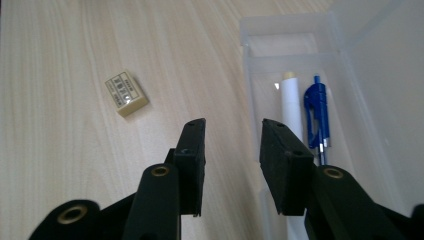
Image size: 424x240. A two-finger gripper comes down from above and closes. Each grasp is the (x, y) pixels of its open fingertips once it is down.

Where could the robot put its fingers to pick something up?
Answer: [[101, 110], [151, 81]]

